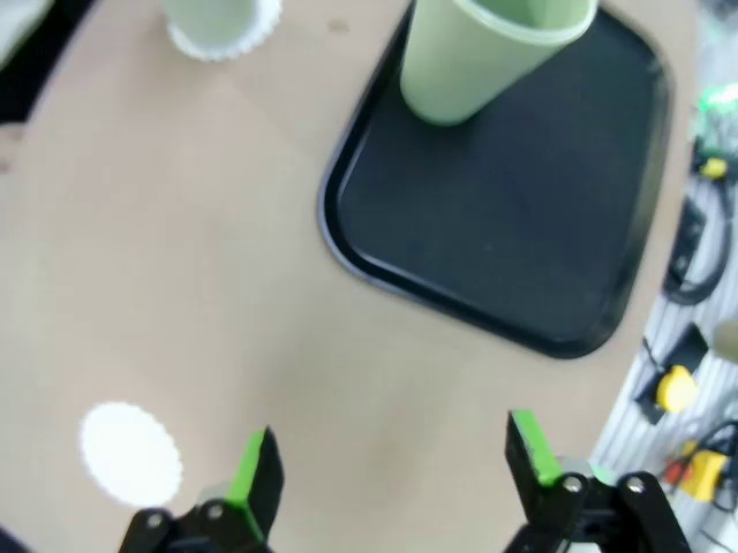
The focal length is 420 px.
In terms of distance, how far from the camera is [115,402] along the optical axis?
296 mm

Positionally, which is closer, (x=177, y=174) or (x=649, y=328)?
(x=177, y=174)

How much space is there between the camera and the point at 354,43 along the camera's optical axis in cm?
29.7

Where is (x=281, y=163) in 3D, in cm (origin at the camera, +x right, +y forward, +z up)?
(-6.4, 29.7, 8.9)

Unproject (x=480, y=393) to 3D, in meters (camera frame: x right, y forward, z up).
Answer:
(0.088, 0.315, -0.087)

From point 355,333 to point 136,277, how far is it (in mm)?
177

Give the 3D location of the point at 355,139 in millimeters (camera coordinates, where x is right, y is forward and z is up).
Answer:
(-9, 294, 104)

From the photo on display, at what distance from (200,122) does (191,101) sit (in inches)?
0.81

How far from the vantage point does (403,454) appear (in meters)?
0.313

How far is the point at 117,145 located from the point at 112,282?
11.2cm

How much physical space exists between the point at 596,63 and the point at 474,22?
248 mm

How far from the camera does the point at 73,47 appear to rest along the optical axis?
27.7 centimetres

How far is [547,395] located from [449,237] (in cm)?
15.5

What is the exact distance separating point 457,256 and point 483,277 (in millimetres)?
26

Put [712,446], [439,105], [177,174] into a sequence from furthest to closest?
[712,446]
[177,174]
[439,105]

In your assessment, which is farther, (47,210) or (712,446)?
(712,446)

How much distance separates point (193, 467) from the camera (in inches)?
11.94

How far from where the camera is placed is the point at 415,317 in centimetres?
30.9

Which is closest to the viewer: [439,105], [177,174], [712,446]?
[439,105]

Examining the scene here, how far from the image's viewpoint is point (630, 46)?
312 mm

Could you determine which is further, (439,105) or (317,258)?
(317,258)

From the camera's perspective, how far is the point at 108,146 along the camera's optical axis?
286 mm

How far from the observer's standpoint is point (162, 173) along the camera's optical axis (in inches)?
11.46
